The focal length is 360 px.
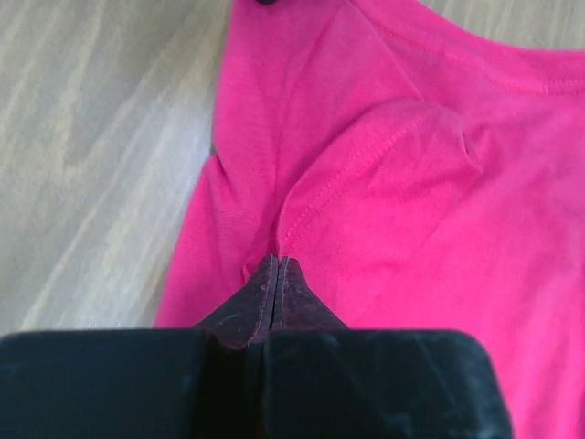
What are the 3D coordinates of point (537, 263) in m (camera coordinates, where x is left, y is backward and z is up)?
(-0.148, -0.215, -0.024)

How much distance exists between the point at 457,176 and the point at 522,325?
9.6 centimetres

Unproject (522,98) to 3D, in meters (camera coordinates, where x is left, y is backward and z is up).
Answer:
(-0.144, -0.224, 0.080)

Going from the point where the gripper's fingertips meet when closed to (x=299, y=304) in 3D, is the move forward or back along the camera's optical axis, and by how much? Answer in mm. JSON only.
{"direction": "back", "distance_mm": 57}

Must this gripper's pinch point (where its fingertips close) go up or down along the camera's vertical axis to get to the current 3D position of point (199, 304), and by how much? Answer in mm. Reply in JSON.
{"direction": "down", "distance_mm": 20}

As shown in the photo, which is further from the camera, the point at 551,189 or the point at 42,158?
the point at 551,189

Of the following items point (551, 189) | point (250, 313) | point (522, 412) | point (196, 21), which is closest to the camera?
point (250, 313)

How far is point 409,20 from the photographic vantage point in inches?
8.14

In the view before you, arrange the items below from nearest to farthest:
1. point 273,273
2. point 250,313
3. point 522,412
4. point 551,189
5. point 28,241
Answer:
point 250,313
point 273,273
point 28,241
point 522,412
point 551,189

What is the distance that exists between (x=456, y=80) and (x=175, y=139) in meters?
0.17

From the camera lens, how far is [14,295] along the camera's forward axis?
152mm

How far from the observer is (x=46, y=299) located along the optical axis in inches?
6.08

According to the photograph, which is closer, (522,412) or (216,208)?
(216,208)

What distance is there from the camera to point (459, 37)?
214mm

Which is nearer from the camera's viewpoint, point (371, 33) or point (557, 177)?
point (371, 33)

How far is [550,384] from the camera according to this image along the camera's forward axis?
209 mm

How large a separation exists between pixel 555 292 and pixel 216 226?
0.20m

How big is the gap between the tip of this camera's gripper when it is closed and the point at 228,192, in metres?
0.05

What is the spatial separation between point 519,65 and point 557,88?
3.1cm

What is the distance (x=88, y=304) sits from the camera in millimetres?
158

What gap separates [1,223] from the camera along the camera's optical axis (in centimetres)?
15.3

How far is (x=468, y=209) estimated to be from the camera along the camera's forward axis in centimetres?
20.4

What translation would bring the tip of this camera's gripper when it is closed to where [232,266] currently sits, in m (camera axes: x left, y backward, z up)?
(0.023, -0.018, -0.003)

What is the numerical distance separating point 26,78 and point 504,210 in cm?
25.8

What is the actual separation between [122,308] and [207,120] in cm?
9.8

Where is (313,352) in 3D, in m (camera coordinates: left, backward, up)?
(-0.002, -0.033, -0.012)

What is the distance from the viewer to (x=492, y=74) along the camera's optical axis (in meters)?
0.22
